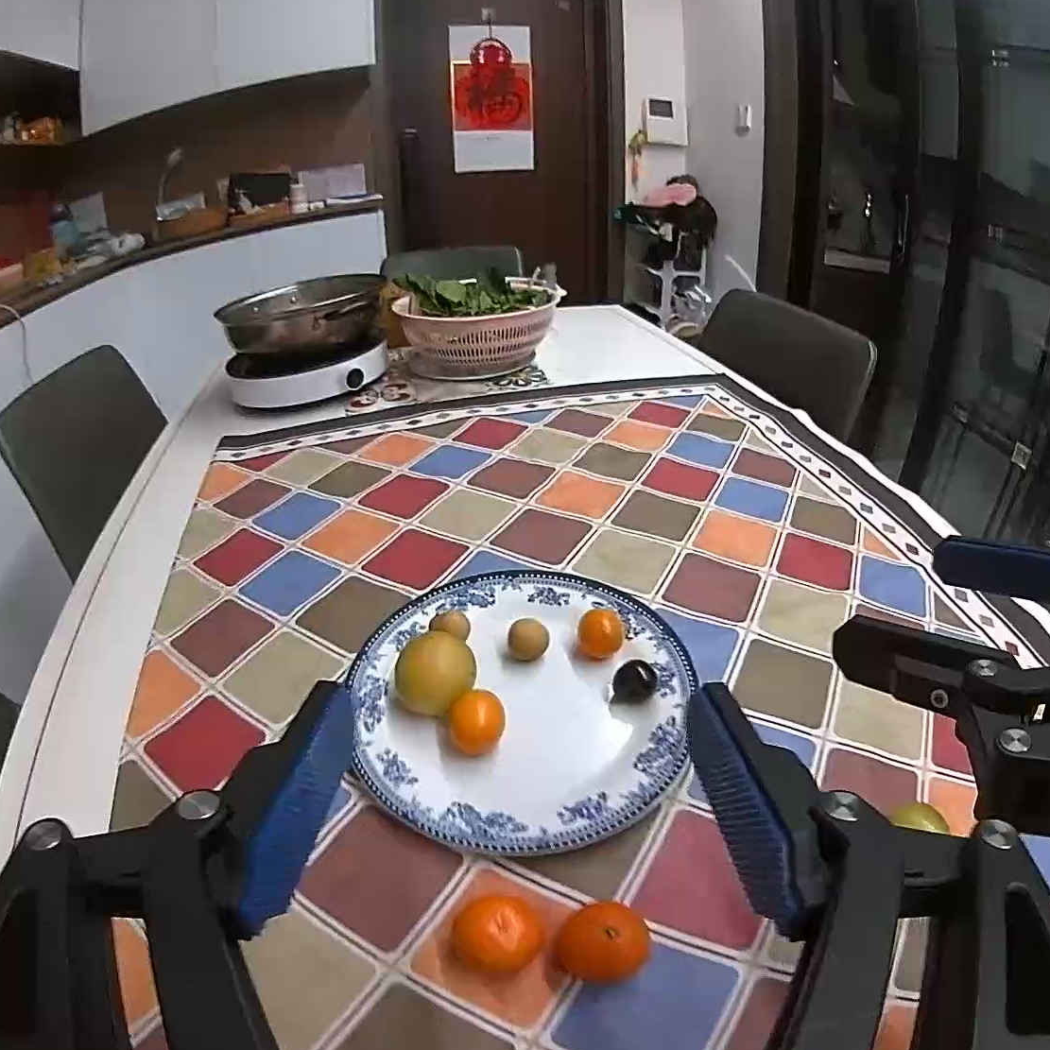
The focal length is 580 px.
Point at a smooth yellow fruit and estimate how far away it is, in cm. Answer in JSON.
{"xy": [434, 668], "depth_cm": 32.1}
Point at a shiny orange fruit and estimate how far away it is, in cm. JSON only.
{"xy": [602, 946], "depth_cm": 20.0}
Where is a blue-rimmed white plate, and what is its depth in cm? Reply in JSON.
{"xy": [581, 763], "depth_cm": 31.1}
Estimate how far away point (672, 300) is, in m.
2.068
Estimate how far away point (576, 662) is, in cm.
37.4
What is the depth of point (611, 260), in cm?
219.7
